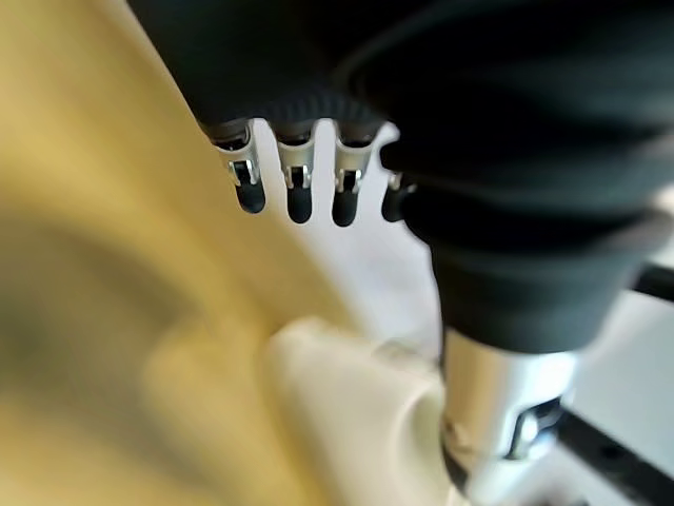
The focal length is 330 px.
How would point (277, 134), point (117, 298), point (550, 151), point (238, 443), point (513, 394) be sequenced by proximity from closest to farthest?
point (550, 151), point (513, 394), point (277, 134), point (117, 298), point (238, 443)

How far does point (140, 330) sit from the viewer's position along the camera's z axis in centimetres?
19.2

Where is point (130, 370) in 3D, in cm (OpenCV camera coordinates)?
(-12.7, 5.8, 19.5)

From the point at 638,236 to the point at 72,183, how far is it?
217 millimetres

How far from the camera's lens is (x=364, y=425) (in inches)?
5.89

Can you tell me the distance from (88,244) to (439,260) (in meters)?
0.19

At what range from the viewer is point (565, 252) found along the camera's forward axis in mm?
46

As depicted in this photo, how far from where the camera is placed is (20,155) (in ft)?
0.50

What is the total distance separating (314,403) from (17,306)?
0.16 m

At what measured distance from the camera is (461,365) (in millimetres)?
68

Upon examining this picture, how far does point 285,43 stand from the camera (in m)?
0.06

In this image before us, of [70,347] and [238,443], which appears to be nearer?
[70,347]

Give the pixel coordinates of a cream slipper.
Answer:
(358, 423)

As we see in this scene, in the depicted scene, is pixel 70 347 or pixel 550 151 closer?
pixel 550 151

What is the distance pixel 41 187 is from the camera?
15.9 cm

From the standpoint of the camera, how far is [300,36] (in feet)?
0.18

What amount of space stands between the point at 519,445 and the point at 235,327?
0.18 m

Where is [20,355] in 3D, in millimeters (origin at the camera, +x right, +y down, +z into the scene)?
(-172, 44, 172)
